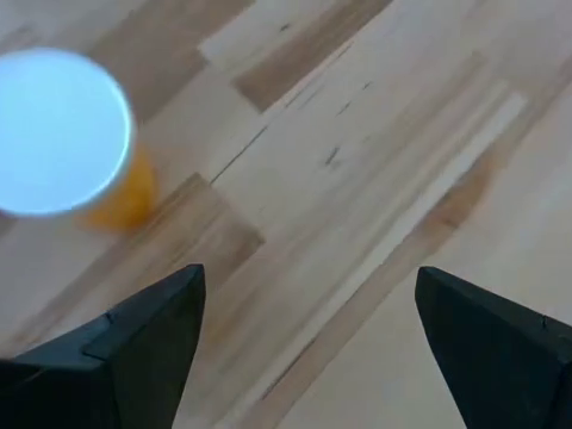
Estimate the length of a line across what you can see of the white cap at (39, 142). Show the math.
Actual span ~ 4.5 cm
Opposite edges: (39, 48), (39, 215)
Apparent span = 215 - 48 = 167 px
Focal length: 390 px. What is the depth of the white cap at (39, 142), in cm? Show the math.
Depth = focal length * actual span / apparent span = 390 * 4.5 / 167 = 10.5 cm
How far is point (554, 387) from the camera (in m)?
0.061
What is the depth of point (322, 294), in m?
0.173
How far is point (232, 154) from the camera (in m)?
0.176
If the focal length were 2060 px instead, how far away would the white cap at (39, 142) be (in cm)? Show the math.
Depth = focal length * actual span / apparent span = 2060 * 4.5 / 167 = 55.5 cm
